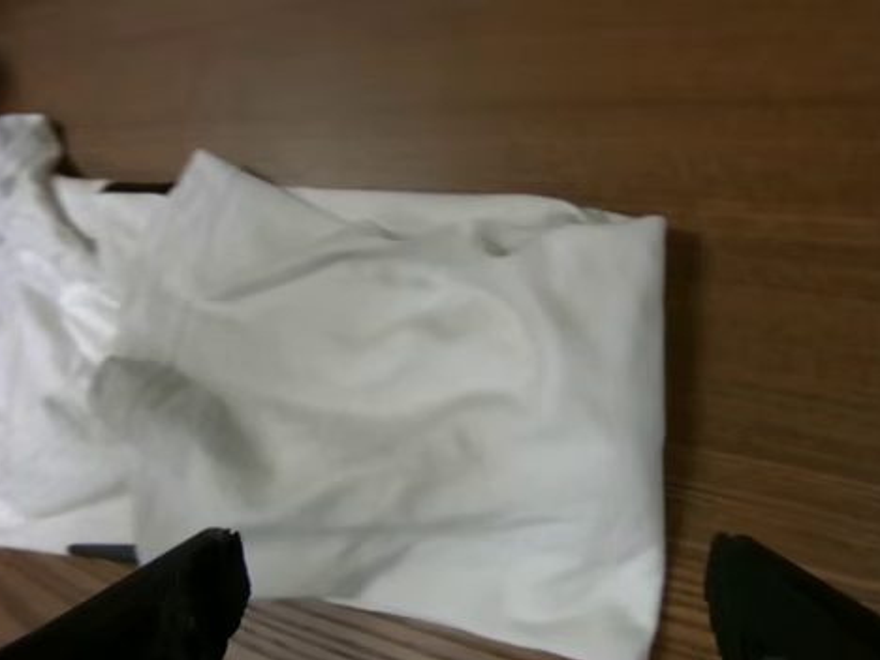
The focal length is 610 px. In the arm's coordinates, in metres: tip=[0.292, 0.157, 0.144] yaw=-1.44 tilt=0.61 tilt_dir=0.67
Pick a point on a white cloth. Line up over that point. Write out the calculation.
White cloth: at (375, 401)
Going straight down, the gripper lands at: (597, 467)
Offset right in the picture ≈ -0.089 m
Offset up in the picture ≈ 0.021 m
Picture right, in the arm's axes = (cos(yaw), sin(yaw)) = (cos(-1.44), sin(-1.44)) = (0.130, -0.991)
Picture up, in the arm's axes = (-sin(yaw), cos(yaw)) = (0.991, 0.130)
Move = offset right × picture right + offset up × picture up = -0.089 × (0.130, -0.991) + 0.021 × (0.991, 0.130) = (0.009, 0.091) m
Target = tip + move = (0.292, 0.157) + (0.009, 0.091) = (0.301, 0.248) m
Distance to move = √(0.009² + 0.091²) = 0.091 m
Lined up before the move (within 0.02 m)? 0.091 ≥ 0.02, so no
